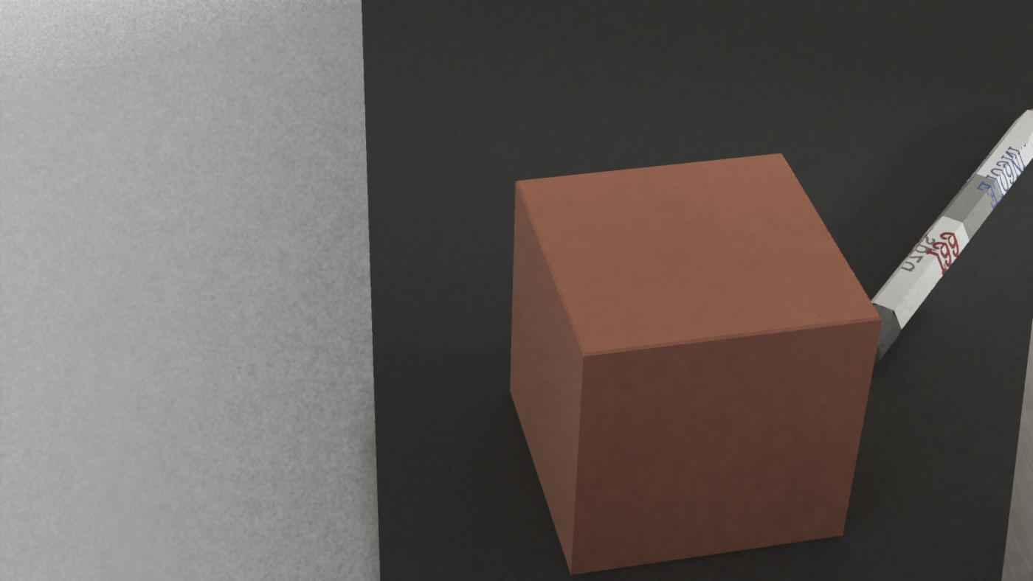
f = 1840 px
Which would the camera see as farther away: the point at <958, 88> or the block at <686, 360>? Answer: The point at <958, 88>.
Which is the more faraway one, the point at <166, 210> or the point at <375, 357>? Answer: The point at <375, 357>.
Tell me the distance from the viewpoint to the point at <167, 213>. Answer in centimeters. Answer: 20.3 centimetres.
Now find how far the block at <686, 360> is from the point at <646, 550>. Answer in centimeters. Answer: 4.5 centimetres.
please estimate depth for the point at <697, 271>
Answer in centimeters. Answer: 32.7 centimetres.
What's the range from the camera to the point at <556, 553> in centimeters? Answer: 34.5 centimetres.
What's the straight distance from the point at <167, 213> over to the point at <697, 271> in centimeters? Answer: 14.3 centimetres.
